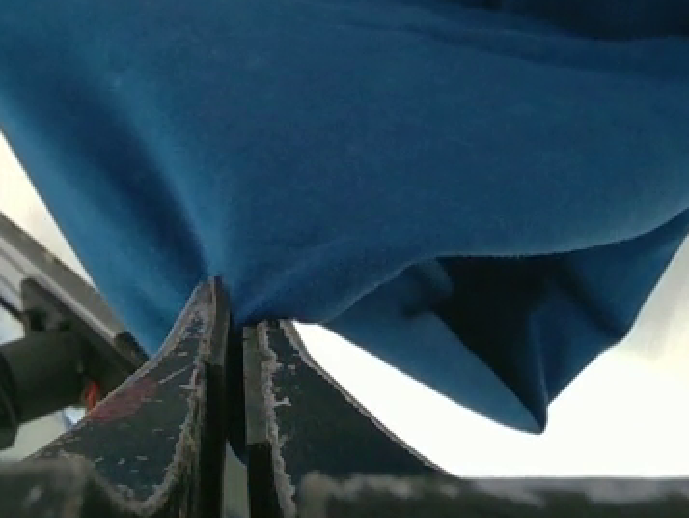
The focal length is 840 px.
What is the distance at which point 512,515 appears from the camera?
0.04 m

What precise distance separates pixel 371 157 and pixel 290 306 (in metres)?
0.05

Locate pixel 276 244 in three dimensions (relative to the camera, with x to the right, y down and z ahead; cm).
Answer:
(-1.2, -0.3, 14.1)

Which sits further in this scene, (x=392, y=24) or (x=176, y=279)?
(x=392, y=24)

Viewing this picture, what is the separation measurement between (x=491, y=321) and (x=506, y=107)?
0.12 meters

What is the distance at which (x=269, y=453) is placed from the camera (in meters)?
0.08

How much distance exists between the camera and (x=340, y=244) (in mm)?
143

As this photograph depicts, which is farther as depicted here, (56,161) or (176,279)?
(56,161)

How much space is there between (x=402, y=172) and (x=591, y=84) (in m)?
0.07

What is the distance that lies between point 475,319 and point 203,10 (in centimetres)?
14.7

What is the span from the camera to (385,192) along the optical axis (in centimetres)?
15.8

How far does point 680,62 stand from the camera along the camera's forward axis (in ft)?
0.72

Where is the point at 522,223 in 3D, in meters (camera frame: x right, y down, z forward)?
(0.034, -0.007, 0.167)

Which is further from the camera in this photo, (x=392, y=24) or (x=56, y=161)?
(x=392, y=24)

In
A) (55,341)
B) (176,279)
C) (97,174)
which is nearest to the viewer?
(176,279)

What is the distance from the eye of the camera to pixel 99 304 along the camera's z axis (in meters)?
0.62

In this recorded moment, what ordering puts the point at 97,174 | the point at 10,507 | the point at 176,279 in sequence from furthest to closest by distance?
the point at 97,174 → the point at 176,279 → the point at 10,507

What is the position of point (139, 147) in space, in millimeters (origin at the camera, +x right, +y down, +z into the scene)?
(-45, -24, 179)

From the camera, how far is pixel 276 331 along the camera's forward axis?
11.9 centimetres

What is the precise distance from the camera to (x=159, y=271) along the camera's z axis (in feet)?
0.53

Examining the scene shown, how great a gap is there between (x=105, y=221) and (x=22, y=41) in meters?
0.07

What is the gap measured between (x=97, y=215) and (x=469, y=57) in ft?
0.32

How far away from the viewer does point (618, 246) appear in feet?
0.88
